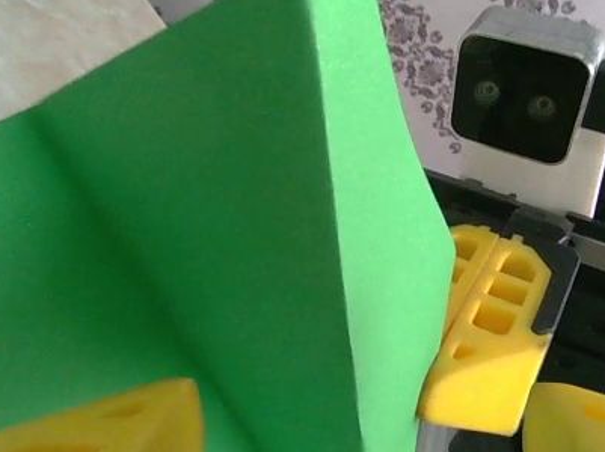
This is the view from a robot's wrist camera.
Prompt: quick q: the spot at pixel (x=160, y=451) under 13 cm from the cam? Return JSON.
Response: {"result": true}

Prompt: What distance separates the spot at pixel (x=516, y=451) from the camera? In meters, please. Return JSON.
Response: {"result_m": 0.437}

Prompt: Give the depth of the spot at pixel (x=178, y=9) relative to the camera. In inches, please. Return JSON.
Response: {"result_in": 29.6}

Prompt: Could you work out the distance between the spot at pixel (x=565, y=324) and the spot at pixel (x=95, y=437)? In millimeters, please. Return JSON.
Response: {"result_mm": 178}

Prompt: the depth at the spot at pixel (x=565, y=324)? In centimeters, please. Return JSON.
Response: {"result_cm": 20.8}

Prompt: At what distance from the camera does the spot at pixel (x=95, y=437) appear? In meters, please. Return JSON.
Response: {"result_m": 0.076}

